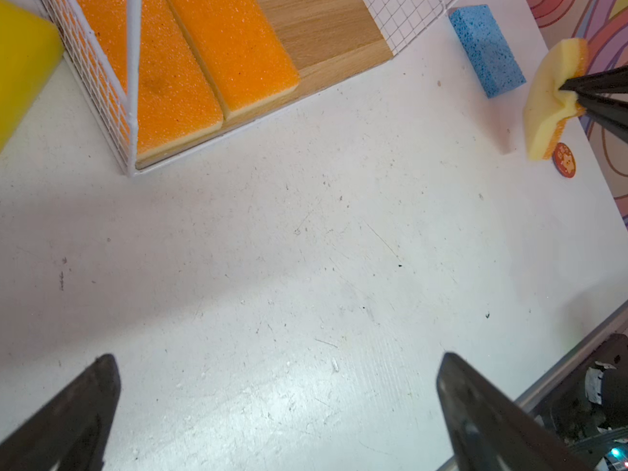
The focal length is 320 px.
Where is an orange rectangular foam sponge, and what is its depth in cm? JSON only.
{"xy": [250, 71], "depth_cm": 24.9}
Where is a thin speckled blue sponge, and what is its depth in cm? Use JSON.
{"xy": [475, 27], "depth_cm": 43.9}
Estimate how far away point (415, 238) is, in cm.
31.8
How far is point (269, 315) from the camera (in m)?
0.240
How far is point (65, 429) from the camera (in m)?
0.072
